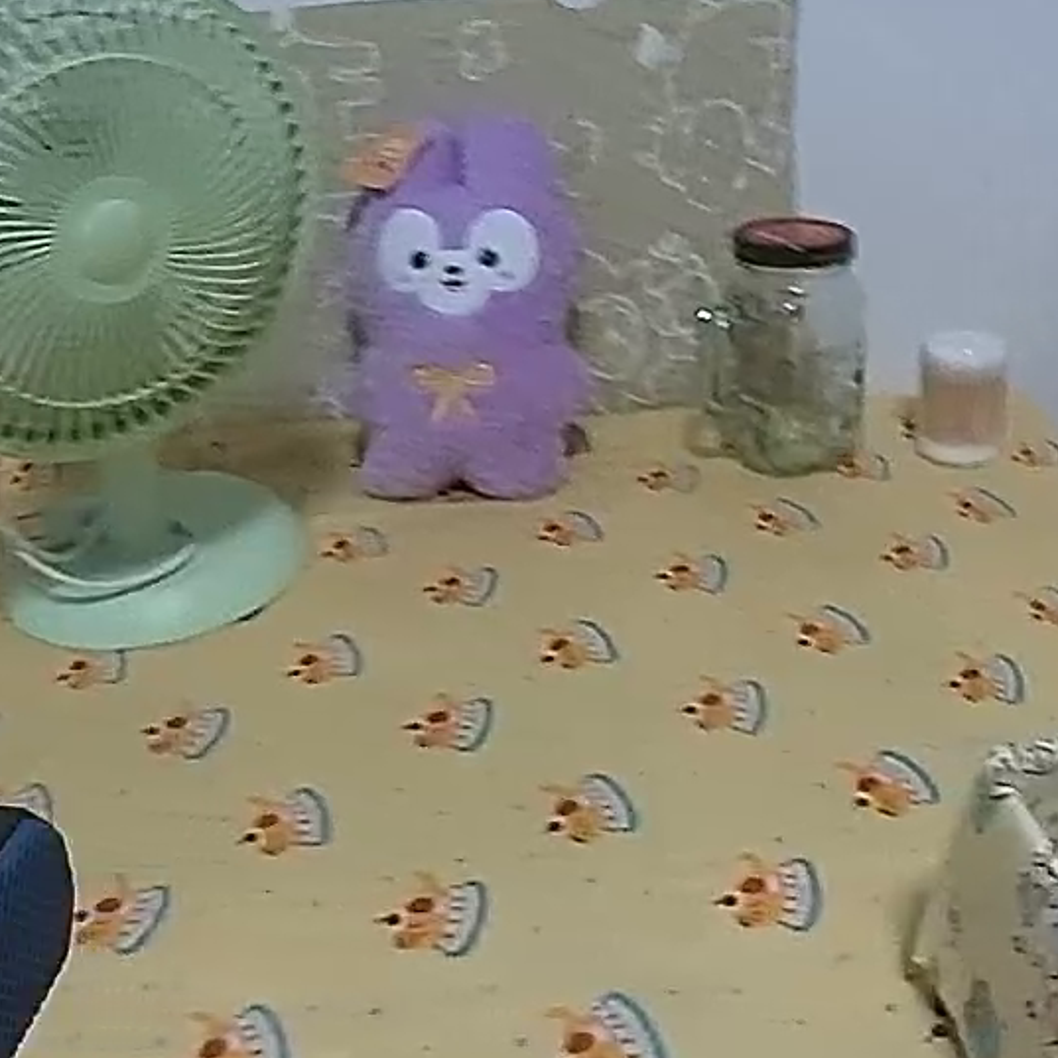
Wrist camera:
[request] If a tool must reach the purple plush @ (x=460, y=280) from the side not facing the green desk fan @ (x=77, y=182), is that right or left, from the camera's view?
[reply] Right.
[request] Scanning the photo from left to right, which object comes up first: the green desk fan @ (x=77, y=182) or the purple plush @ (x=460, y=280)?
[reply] The green desk fan.
